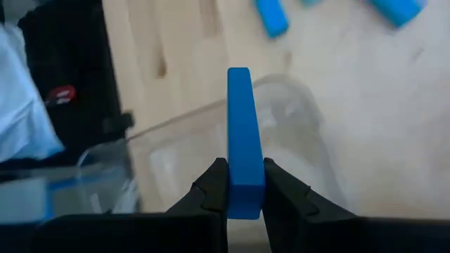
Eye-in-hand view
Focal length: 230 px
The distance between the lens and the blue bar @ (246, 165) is 9.4 cm.
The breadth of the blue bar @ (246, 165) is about 1.4 cm.
